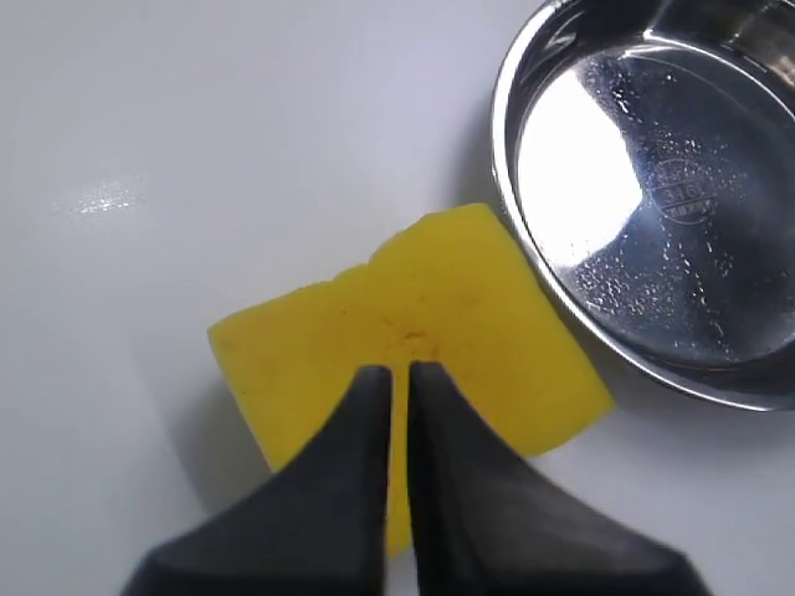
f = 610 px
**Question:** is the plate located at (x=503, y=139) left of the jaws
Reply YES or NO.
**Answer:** NO

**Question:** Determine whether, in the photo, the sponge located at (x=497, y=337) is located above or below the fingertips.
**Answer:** The sponge located at (x=497, y=337) appears above the fingertips in the photo.

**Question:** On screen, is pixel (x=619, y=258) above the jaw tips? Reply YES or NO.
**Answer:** YES.

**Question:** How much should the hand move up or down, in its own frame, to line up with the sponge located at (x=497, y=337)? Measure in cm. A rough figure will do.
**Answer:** For the arm to point straight at the sponge located at (x=497, y=337), its up/down shift in the gripper's frame is 4 centimetres down.

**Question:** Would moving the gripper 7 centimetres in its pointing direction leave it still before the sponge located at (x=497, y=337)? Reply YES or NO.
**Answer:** YES

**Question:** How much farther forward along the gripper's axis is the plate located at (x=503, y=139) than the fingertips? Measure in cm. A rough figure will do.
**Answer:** 19 centimetres from the fingertips.

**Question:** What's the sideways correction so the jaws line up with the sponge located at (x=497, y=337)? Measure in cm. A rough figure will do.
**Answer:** 4 centimetres right to line up with the sponge located at (x=497, y=337).

